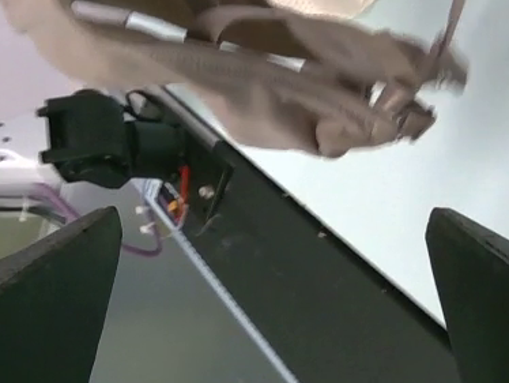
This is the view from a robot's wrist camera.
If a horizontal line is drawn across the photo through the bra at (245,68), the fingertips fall below it.
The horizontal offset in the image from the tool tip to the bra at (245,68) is 0.6 centimeters left.
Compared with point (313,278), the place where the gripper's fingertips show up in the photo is higher.
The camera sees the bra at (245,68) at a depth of 15.6 centimeters.
